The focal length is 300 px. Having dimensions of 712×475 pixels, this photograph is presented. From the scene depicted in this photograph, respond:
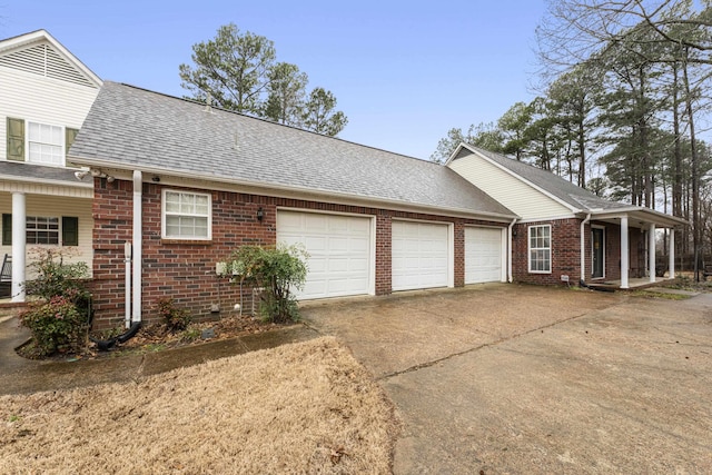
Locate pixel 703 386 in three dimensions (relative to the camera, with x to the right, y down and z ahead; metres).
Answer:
(3.50, 1.50, 3.00)

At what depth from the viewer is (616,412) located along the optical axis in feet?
8.31

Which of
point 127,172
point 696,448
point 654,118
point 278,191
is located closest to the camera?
point 696,448

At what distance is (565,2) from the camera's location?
6.00m

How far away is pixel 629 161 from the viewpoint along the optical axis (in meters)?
15.1

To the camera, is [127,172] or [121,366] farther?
[127,172]

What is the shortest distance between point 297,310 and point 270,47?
747 inches

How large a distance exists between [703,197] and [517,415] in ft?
76.9

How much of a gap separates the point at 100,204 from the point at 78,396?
10.5ft

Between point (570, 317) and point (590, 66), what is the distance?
548 centimetres

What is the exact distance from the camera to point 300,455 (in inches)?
75.9

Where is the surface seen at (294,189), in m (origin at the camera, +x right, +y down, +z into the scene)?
(-1.31, -1.02, 6.34)

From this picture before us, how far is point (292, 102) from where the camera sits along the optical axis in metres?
20.1

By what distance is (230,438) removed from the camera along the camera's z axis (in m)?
2.07

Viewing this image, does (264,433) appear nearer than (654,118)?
Yes

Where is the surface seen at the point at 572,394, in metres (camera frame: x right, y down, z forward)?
(2.06, 1.49, 2.84)

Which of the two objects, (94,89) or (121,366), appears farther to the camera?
(94,89)

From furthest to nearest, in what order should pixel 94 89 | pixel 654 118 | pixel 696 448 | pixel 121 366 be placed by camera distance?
pixel 94 89, pixel 654 118, pixel 121 366, pixel 696 448

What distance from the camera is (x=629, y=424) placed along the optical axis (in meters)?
2.36

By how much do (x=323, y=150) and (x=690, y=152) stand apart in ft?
58.9

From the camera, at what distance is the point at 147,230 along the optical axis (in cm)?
502

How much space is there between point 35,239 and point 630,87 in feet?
60.8

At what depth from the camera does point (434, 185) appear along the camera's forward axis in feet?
35.2
